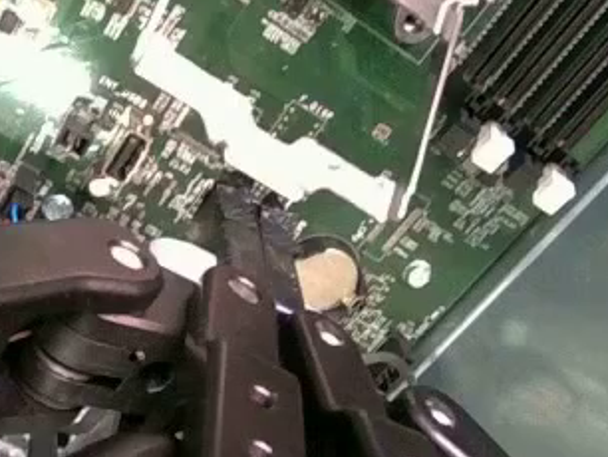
<question>Tell me how far into the scene the surface at (467, 368) sits, measured from the camera. Measure in millimetres.</question>
<answer>221 millimetres</answer>
<question>distance from camera to the surface at (398, 169), in millimetres?</question>
<answer>214 millimetres</answer>
<question>Checking: how far is the surface at (316, 354) from my camera right now, in millimetres?</question>
<answer>120 millimetres</answer>
<question>Is the camera more than 100 millimetres away from the surface at (497, 78)? (Y/N)</question>
<answer>Y</answer>
<question>Identify the one closer to the camera: the surface at (231, 116) or the surface at (483, 239).</question>
<answer>the surface at (231, 116)</answer>
<question>How far away from the viewer does the surface at (467, 263) sit, in millimetres?</question>
<answer>230 millimetres</answer>
